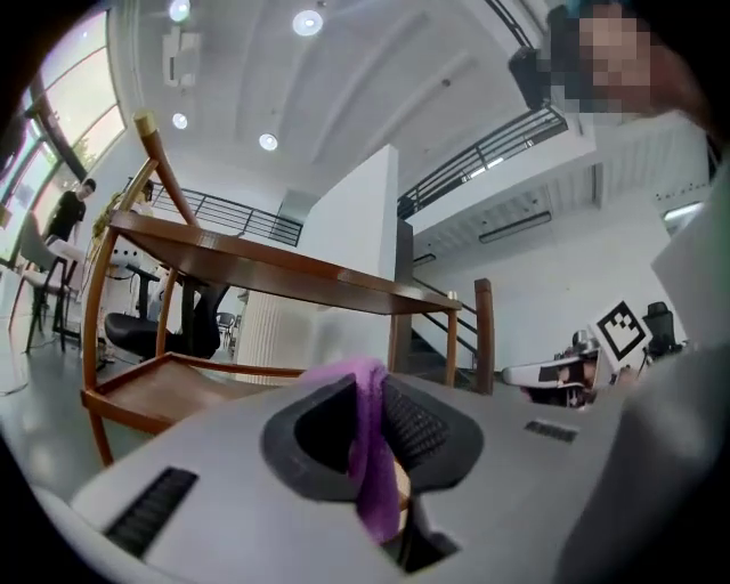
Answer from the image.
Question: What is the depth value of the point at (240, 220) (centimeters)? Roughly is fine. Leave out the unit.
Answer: 372

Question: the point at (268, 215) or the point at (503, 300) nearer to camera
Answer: point at (503, 300)

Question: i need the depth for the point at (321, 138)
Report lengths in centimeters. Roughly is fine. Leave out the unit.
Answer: 389

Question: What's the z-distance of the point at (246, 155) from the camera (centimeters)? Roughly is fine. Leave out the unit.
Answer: 374

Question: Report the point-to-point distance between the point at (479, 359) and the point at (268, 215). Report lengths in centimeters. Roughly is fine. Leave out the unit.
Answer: 543

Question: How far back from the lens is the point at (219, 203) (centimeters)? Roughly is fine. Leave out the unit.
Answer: 344

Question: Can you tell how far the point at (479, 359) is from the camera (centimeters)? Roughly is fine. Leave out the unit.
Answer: 146

